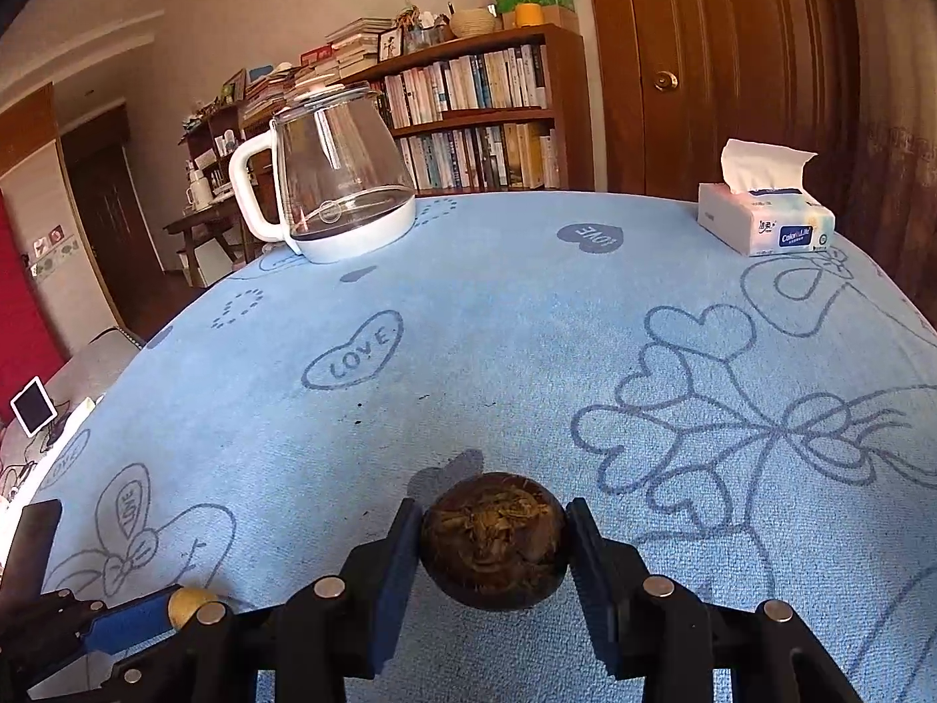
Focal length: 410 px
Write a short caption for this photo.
A gripper holds a round dark brown object over a blue patterned cloth.

What's the range from the camera to the round dark brown fruit at <493, 539>? Tell me briefly.
Approximately 10.1 centimetres.

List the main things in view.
Gripper, round brown object, glass pitcher, tissue pack, blue cloth, bookshelf, wooden door

Looking at the picture, what's the actual width of the round dark brown fruit at <493, 539>? Tell me briefly.
About 4.1 centimetres across.

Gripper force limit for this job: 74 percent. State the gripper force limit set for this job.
74 percent

What is the Euclidean distance between the round dark brown fruit at <493, 539> and the tissue box at <765, 220>? Tell me briefly.
36.0 centimetres

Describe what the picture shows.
A black gripper has a round dark brown object between its jaws on a blue cloth with heart designs, with a glass pitcher, a tissue pack and a full bookshelf beyond.

